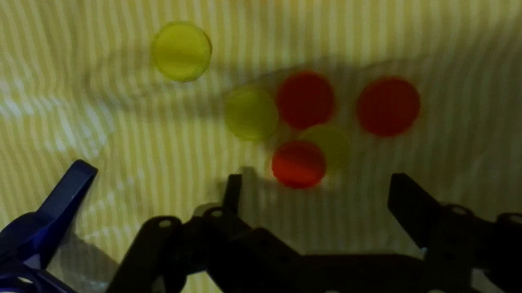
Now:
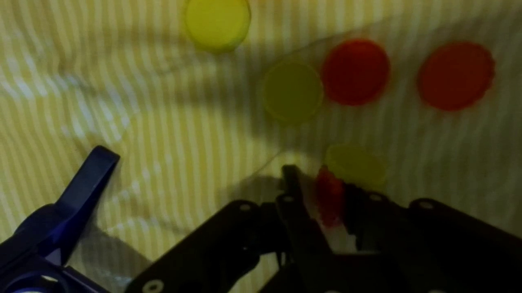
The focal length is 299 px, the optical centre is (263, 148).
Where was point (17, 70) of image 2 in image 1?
[7, 92]
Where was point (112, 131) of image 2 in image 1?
[91, 147]
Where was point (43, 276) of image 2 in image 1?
[19, 277]
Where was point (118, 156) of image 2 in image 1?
[96, 169]
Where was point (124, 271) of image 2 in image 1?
[98, 276]
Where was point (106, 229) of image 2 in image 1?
[83, 237]
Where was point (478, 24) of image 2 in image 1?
[405, 63]
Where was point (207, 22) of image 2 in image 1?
[173, 55]
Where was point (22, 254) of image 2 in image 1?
[1, 257]
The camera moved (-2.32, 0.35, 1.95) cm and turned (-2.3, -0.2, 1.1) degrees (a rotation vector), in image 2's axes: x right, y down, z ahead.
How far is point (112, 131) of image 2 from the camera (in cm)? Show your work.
In image 1: (91, 147)
Lens distortion: small
Without the rotation = (91, 147) rotated by (2.3, 0.2, -1.1) degrees = (92, 138)
Shift in x = 92 - 112 = -20 px
Pixels from centre = 92 - 263 = -171 px
Depth = (focal length * move right - pixels from centre * move ahead) / shift = (299 * (-2.32) - (-171) * 1.95) / (-20) = (-693.68 - (-333.45)) / (-20) = -360.23 / (-20) = 18.0 cm
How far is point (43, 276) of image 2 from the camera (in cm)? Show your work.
In image 1: (19, 277)
Lens distortion: small
Without the rotation = (19, 277) rotated by (2.3, 0.2, -1.1) degrees = (27, 267)
Shift in x = 27 - 43 = -16 px
Pixels from centre = 27 - 263 = -236 px
Depth = (focal length * move right - pixels from centre * move ahead) / shift = (299 * (-2.32) - (-236) * 1.95) / (-16) = (-693.68 - (-460.2)) / (-16) = -233.48 / (-16) = 14.6 cm
